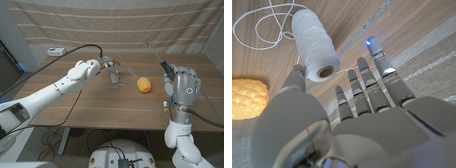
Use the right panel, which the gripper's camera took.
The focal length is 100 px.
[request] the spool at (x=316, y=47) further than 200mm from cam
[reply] no
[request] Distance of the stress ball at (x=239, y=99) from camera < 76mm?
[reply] no
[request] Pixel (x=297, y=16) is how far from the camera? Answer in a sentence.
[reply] Pixel (x=297, y=16) sits about 152mm away.
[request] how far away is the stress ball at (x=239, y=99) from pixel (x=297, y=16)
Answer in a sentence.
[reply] The distance is about 188mm.
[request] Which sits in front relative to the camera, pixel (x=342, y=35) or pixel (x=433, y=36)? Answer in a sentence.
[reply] That would be pixel (x=342, y=35).
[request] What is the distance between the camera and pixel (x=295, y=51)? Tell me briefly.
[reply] Somewhere near 217mm.
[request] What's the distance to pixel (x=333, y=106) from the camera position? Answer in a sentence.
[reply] The depth is 634mm.
